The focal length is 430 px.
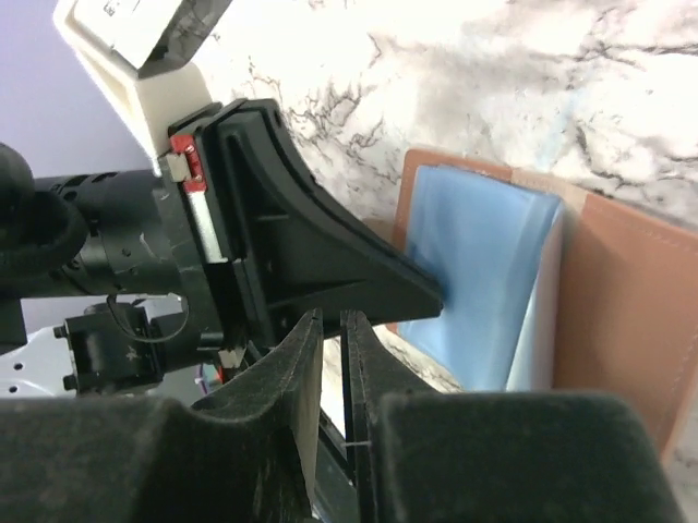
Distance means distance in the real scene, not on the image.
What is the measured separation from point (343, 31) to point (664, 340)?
0.737 ft

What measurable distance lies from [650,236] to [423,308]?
0.093 meters

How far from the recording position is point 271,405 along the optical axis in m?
0.069

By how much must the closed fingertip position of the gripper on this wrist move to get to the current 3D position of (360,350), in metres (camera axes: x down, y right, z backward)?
(0.001, 0.008, 0.045)

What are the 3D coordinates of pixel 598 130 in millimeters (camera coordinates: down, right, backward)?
(-48, 88, -151)

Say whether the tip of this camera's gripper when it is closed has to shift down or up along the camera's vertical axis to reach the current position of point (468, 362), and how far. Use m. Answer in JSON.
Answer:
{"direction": "down", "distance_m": 0.026}

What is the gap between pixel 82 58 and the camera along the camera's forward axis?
0.422 ft

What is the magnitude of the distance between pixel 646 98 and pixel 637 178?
0.026 meters

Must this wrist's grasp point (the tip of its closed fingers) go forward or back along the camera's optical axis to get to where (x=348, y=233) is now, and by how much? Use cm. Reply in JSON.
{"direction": "forward", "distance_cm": 3.3}

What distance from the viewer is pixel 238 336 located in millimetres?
181

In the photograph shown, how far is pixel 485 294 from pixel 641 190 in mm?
70

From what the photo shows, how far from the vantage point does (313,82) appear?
0.279 meters

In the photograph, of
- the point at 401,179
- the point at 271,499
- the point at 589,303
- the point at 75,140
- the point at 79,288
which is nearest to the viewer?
the point at 271,499

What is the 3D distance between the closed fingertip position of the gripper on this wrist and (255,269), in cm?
4.4

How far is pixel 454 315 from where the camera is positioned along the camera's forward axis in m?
0.202

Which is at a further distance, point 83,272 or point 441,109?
point 441,109

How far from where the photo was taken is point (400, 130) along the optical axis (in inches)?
8.88

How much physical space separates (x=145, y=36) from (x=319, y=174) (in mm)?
167

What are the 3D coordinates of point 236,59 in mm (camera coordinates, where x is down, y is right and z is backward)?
(-176, -100, -363)

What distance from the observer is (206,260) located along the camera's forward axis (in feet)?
0.539

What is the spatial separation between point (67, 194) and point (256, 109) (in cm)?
8.7

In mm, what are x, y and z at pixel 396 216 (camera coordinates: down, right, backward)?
(-27, 24, -237)

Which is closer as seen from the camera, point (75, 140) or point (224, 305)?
point (224, 305)

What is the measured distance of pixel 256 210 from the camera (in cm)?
16.8

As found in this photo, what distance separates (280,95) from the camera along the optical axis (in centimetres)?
31.4

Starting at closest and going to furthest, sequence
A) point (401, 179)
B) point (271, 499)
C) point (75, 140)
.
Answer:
point (271, 499)
point (401, 179)
point (75, 140)

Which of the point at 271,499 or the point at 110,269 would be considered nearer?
the point at 271,499
